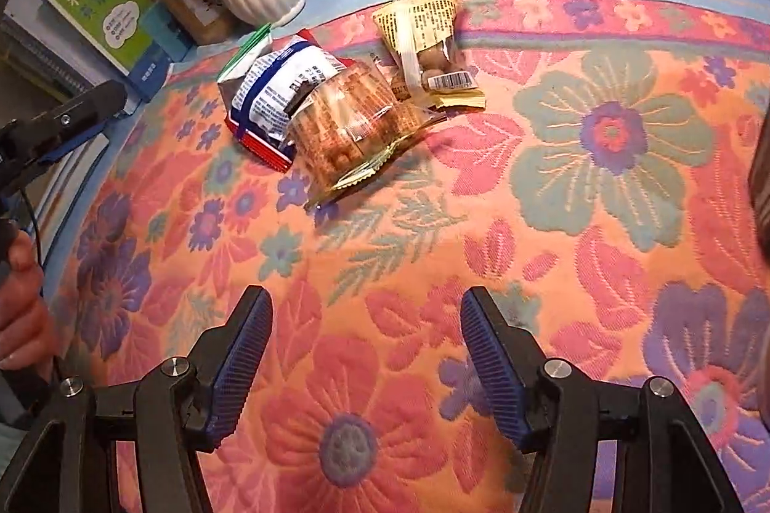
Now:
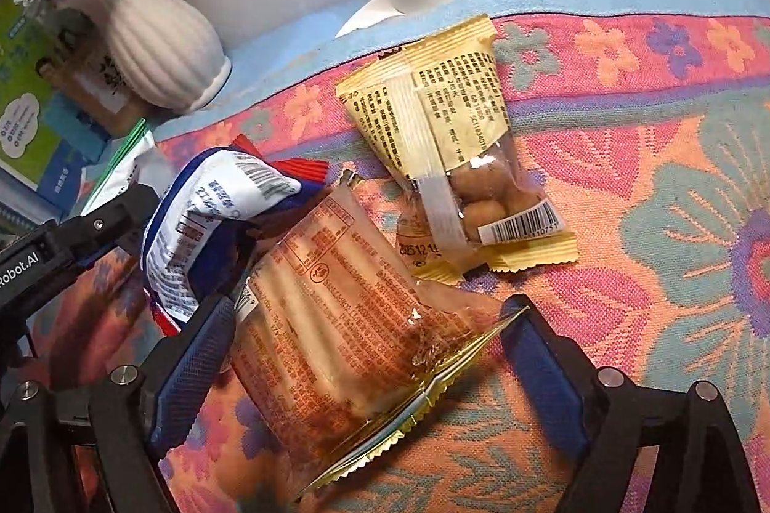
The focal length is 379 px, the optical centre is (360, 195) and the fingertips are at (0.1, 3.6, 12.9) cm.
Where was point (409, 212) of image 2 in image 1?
[397, 71]
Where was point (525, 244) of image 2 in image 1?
[453, 93]
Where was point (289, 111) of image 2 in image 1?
[344, 28]
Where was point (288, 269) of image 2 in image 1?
[332, 87]
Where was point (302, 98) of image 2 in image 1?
[352, 22]
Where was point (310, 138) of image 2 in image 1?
[354, 43]
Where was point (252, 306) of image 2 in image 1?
[309, 103]
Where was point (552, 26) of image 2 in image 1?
out of view
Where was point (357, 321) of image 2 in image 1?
[363, 106]
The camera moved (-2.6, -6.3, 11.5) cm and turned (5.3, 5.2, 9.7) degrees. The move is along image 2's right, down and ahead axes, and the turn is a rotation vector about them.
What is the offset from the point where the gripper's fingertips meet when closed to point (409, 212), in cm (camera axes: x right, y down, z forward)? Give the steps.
In image 1: (397, 71)
Lens distortion: too large to triangulate
Depth ≈ 12.1 cm
Right of the camera = (x - centre x) × depth / focal length = (409 - 360) × 12.1 / 379 = 1.6 cm
Down from the camera = (y - centre y) × depth / focal length = (212 - 195) × 12.1 / 379 = 0.5 cm
From the fingertips = (right, down, depth) - fingertips = (1.6, 0.5, 12.1) - (0.1, 3.6, 12.9) = (1.5, -3.1, -0.8) cm
Between the fingers? no
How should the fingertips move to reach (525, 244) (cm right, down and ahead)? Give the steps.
In image 1: (453, 93)
Lens distortion: small
Corrected for the turn = (453, 93) rotated by (-5.3, -5.2, -9.7) degrees = (401, 120)
Parallax in x = 401 - 525 = -124 px
Pixels from centre = 401 - 360 = 41 px
Depth = (focal length × move right - pixels from centre × move ahead) / parallax = (379 × (-2.6) - 41 × 11.5) / (-124) = (-985.4 - 471.5) / (-124) = -1456.9 / (-124) = 11.7 cm
Right of the camera ≈ 5.5 cm
Down from the camera ≈ 1.7 cm
From the fingertips = (right, down, depth) - fingertips = (5.5, 1.7, 11.7) - (0.1, 3.6, 12.9) = (5.4, -1.9, -1.2) cm
Between the fingers? no
